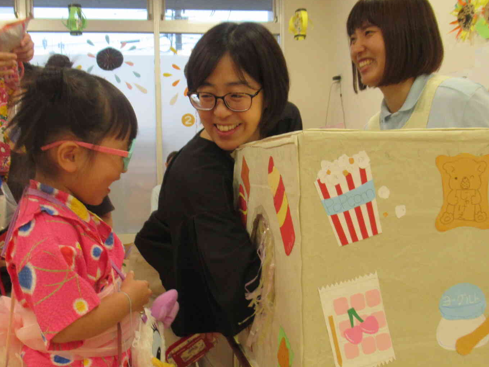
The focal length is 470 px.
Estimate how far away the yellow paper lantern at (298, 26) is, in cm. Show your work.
Edge pixels: (301, 8), (297, 40)
Real size ≈ 25.8 cm
Apparent size = √((301 - 297)² + (40 - 8)²) = 32 px
Depth = focal length · real size / apparent size = 470 · 25.8 / 32 = 378.9 cm
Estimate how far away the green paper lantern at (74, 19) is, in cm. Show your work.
Edge pixels: (78, 3), (74, 35)
Real size ≈ 27.4 cm
Apparent size = √((78 - 74)² + (35 - 3)²) = 32 px
Depth = focal length · real size / apparent size = 470 · 27.4 / 32 = 402.4 cm
